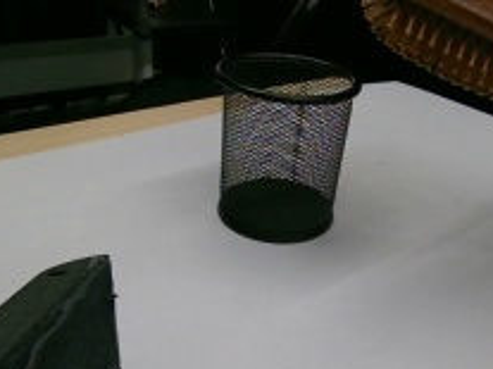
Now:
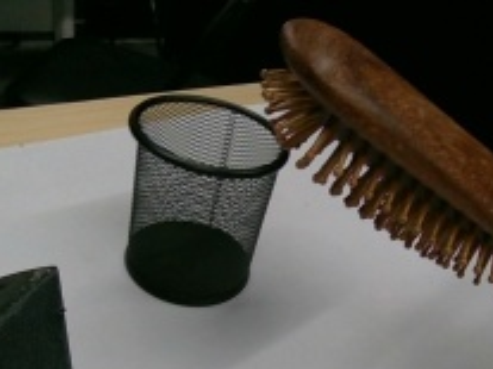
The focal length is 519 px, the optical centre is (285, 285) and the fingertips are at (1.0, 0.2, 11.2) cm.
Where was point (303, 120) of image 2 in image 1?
[383, 9]
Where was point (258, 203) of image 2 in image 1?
[338, 134]
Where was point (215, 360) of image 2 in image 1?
[306, 286]
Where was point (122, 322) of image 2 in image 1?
[218, 262]
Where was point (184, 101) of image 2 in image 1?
[262, 59]
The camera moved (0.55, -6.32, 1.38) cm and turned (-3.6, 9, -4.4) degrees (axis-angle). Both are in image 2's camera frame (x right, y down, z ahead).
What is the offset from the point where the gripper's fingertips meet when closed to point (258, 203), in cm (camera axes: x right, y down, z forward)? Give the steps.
In image 1: (338, 134)
Lens distortion: small
With the camera's turn undone = (338, 134) rotated by (3.6, -9, 4.4) degrees = (269, 100)
Parallax in y = 100 - 203 = -103 px
Pixels from centre = 100 - 285 = -185 px
Depth = (focal length * move down - pixels from centre * move ahead) / parallax = (519 * (-6.32) - (-185) * 1.38) / (-103) = (-3280.08 - (-255.3)) / (-103) = -3024.78 / (-103) = 29.4 cm
Right of the camera = (x - centre x) * depth / focal length = (258 - 285) * 29.4 / 519 = -1.5 cm
Down from the camera = (y - centre y) * depth / focal length = (203 - 285) * 29.4 / 519 = -4.6 cm
From the fingertips = (right, down, depth) - fingertips = (-1.5, -4.6, 29.4) - (1.0, 0.2, 11.2) = (-2.5, -4.8, 18.2) cm
Would closing now pinch that exact spot? no
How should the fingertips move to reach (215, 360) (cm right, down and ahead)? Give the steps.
In image 1: (306, 286)
Lens distortion: small
With the camera's turn undone = (306, 286) rotated by (3.6, -9, 4.4) degrees = (225, 252)
Parallax in y = 252 - 360 = -108 px
Pixels from centre = 252 - 285 = -33 px
Depth = (focal length * move down - pixels from centre * move ahead) / parallax = (519 * (-6.32) - (-33) * 1.38) / (-108) = (-3280.08 - (-45.54)) / (-108) = -3234.54 / (-108) = 29.9 cm
Right of the camera = (x - centre x) * depth / focal length = (215 - 285) * 29.9 / 519 = -4.0 cm
Down from the camera = (y - centre y) * depth / focal length = (360 - 285) * 29.9 / 519 = 4.3 cm
From the fingertips = (right, down, depth) - fingertips = (-4.0, 4.3, 29.9) - (1.0, 0.2, 11.2) = (-5.0, 4.1, 18.7) cm
Would closing now pinch that exact spot? no
